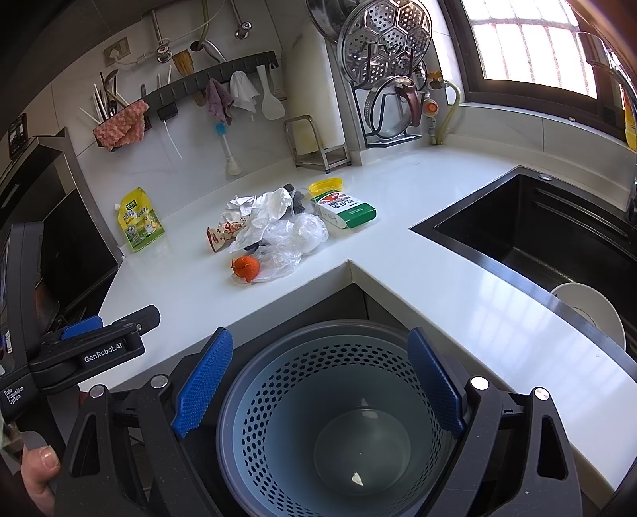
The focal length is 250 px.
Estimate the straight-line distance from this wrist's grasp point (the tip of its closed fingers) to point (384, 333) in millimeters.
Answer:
165

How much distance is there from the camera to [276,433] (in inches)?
12.31

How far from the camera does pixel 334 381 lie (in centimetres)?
36.3

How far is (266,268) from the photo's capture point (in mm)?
300

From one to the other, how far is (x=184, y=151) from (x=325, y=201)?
54.0 cm

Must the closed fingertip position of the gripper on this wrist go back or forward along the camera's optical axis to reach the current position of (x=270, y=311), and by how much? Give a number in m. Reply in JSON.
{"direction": "forward", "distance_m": 0.144}

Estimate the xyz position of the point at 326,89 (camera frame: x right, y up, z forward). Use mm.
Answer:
(16, 420, 451)

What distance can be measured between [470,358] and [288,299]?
0.653ft

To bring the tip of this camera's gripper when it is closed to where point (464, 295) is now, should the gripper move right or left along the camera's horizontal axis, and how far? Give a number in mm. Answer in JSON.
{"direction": "right", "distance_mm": 134}

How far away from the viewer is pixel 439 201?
0.35 metres

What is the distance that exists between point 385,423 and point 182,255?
1.711ft

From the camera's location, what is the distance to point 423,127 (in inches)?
24.04

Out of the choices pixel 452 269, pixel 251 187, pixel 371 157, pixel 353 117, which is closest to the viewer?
pixel 452 269

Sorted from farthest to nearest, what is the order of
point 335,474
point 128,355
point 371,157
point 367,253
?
point 371,157 > point 335,474 > point 367,253 > point 128,355

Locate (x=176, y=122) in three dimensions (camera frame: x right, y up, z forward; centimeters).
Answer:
(-43.3, 45.0, 54.5)

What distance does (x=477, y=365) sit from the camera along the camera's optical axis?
0.491ft

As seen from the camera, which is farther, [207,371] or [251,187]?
[251,187]

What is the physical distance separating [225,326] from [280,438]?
216 millimetres

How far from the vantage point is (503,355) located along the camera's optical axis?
0.14 metres

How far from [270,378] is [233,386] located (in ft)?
0.19

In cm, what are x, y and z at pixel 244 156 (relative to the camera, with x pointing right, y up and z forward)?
(-24.2, 36.9, 69.8)

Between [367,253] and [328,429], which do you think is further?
[328,429]

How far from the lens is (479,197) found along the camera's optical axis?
1.090 feet

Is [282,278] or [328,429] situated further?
[328,429]

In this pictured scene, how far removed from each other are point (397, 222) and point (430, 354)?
26.9 cm

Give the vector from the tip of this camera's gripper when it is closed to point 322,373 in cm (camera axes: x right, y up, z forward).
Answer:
(0.3, -11.9, 22.2)

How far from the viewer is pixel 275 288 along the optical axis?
0.28 meters
